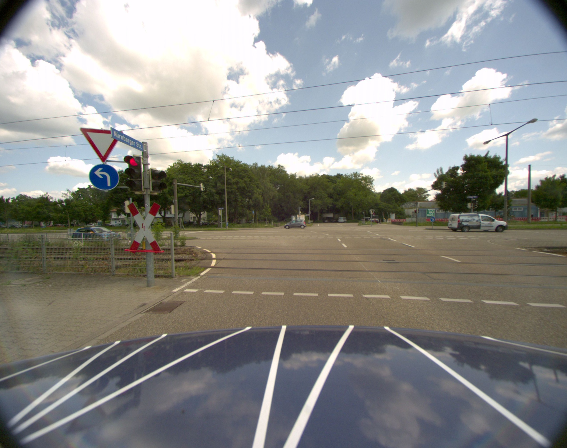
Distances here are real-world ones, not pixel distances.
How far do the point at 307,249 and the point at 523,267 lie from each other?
7.65m

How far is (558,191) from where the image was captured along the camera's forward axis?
31616 mm

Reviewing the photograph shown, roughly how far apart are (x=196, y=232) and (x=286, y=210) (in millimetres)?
32746

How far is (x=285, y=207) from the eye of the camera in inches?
2315

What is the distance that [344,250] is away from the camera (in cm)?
1025

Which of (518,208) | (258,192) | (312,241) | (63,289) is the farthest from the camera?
(518,208)

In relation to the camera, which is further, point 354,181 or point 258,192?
point 354,181

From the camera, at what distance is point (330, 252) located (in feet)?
31.6

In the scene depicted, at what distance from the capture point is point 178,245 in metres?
13.8

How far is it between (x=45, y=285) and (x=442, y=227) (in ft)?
86.5

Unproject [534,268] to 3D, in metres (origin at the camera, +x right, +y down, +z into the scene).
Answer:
(7.89, 1.32, 6.28)

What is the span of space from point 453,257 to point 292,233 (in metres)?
14.6

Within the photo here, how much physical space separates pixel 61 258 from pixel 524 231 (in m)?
30.6

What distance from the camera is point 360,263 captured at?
7.29 metres

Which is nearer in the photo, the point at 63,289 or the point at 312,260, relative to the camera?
the point at 63,289

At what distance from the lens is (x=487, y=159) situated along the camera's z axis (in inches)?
1298

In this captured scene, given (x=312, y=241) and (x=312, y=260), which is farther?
(x=312, y=241)

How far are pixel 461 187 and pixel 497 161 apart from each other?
6079 millimetres

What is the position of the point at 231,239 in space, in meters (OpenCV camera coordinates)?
(-4.78, 1.23, 17.92)

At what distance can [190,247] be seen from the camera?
45.9ft

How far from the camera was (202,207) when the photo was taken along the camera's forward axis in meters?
42.8

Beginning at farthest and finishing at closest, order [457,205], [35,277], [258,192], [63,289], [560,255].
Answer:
[258,192] → [457,205] → [560,255] → [35,277] → [63,289]

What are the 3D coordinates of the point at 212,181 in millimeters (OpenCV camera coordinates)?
(-14813, -9231, 40988)
